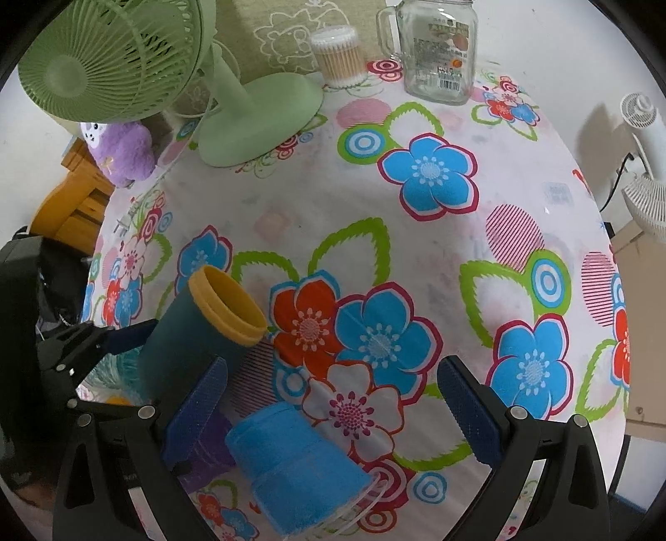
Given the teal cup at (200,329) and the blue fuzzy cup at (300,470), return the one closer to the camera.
the blue fuzzy cup

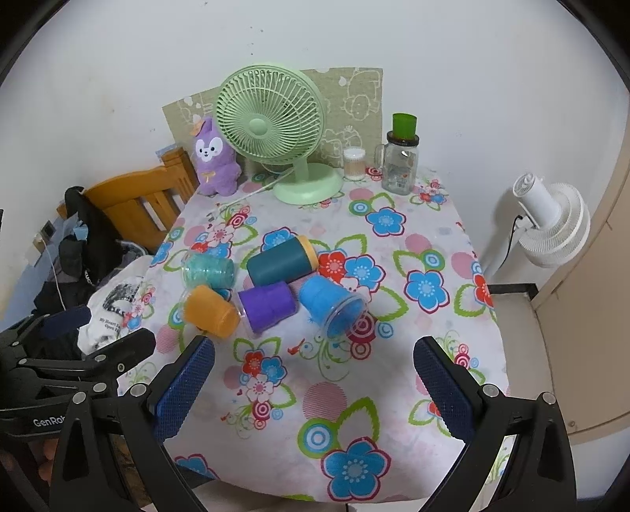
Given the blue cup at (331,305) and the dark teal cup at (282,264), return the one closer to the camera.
the blue cup

